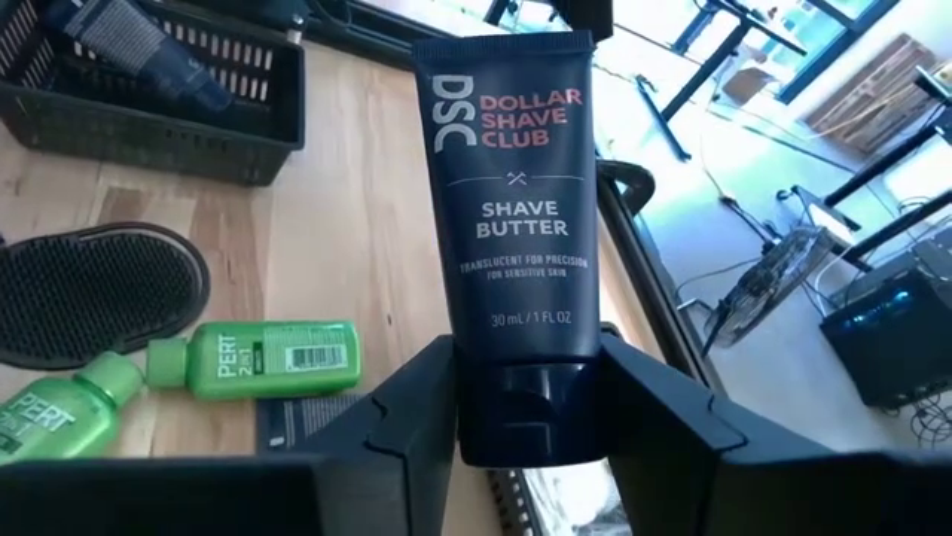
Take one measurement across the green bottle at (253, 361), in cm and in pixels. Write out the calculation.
Physical size ≈ 3.6 cm
Edges: (253, 323), (253, 396)
Size in the image = 396 − 323 = 73 px
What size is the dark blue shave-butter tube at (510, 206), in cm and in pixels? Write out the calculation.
Physical size ≈ 7.4 cm
Edges: (502, 37), (523, 466)
Size in the image = √((523 − 502)² + (466 − 37)²) = 430 px
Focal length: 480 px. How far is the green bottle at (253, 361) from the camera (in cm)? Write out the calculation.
Distance from the camera = focal length × physical size ÷ size in the image = 480 × 3.6 ÷ 73 = 23.7 cm
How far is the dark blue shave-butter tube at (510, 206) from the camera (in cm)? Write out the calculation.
Distance from the camera = focal length × physical size ÷ size in the image = 480 × 7.4 ÷ 430 = 8.3 cm
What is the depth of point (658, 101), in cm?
318.5
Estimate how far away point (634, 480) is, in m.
0.081
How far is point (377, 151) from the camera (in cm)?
40.1
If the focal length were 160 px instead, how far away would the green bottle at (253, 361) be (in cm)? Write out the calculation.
Distance from the camera = focal length × physical size ÷ size in the image = 160 × 3.6 ÷ 73 = 7.9 cm
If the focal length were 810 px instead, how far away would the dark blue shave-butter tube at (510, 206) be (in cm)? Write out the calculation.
Distance from the camera = focal length × physical size ÷ size in the image = 810 × 7.4 ÷ 430 = 13.9 cm
